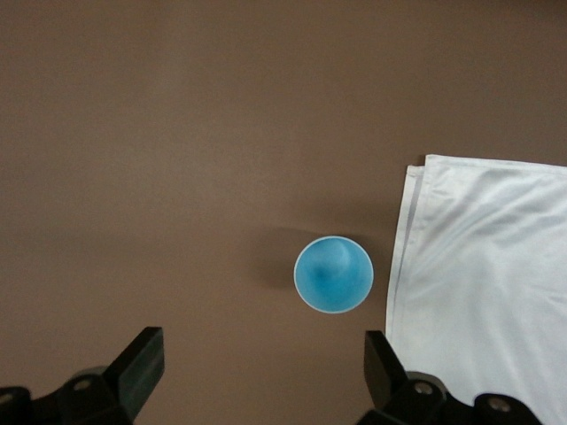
Would lifting the cloth @ (477, 309) straight up in the picture leave it on the right side of the image?
1) no
2) yes
=> 2) yes
Could a small rightward step, from the camera's view, help line the gripper up with the blue cup?
1) yes
2) no
=> 1) yes
Without any mirroring error, which side of the gripper does the blue cup show up on in the camera image, left or right?
1) right
2) left
=> 1) right
If I flick the cloth @ (477, 309) sideways toward whichever left-or-right border of the image is farthest, does it go left or right?
1) left
2) right
=> 1) left
